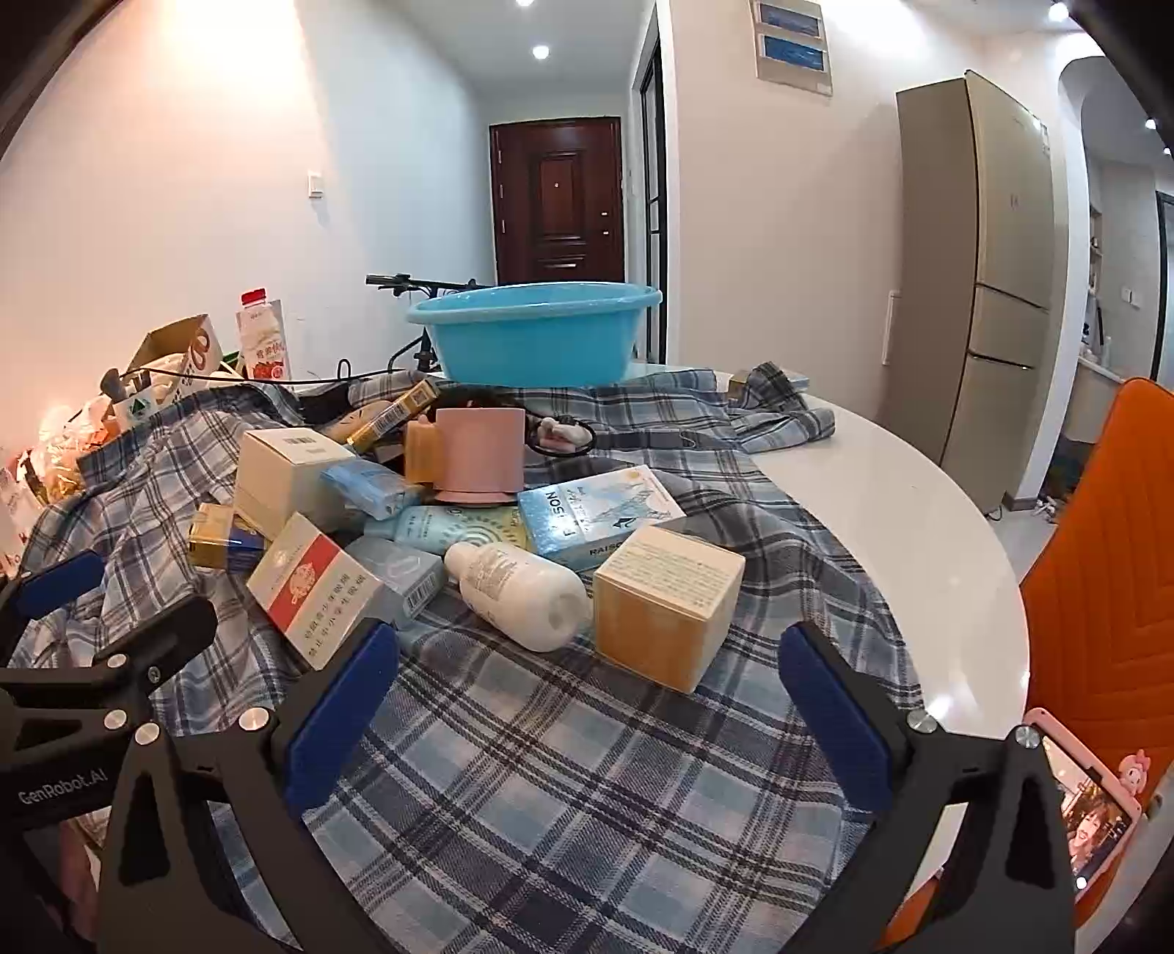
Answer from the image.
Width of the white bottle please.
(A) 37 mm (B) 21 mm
A
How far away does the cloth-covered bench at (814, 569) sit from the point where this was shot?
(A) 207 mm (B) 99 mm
A
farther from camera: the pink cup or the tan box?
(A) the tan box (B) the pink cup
B
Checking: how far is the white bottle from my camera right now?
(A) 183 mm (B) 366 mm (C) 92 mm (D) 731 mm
A
